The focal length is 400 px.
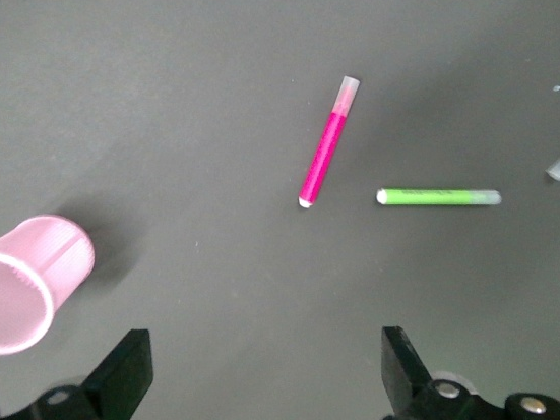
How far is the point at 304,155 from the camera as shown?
39.7cm

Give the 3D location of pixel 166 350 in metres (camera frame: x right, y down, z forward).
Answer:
(-0.129, 0.159, 0.452)

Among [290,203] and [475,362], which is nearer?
[290,203]

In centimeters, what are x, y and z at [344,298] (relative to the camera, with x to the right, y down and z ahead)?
(7.3, 10.1, 44.8)

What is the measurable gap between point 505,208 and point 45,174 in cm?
48.1

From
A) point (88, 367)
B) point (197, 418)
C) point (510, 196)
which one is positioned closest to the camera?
point (510, 196)

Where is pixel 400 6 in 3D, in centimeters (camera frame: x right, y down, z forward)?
(11.4, -19.1, 36.1)

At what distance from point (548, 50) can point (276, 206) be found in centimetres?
31.6

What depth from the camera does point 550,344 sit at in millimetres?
487

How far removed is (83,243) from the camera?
396 mm

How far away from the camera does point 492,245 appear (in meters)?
0.440

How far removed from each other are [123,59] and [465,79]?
1.082ft

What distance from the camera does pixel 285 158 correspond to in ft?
1.300

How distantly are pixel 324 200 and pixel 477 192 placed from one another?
0.541ft

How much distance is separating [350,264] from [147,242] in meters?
0.217

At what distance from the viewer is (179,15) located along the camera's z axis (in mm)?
352

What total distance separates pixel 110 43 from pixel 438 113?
0.320 m

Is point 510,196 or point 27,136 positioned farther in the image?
point 510,196

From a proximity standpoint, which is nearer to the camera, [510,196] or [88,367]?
[510,196]

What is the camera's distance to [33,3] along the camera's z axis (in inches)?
13.44

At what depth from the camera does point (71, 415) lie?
9.9 centimetres

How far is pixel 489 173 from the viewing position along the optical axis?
1.363ft

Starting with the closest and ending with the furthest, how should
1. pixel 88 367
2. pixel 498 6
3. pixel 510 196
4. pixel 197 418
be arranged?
pixel 498 6
pixel 510 196
pixel 88 367
pixel 197 418
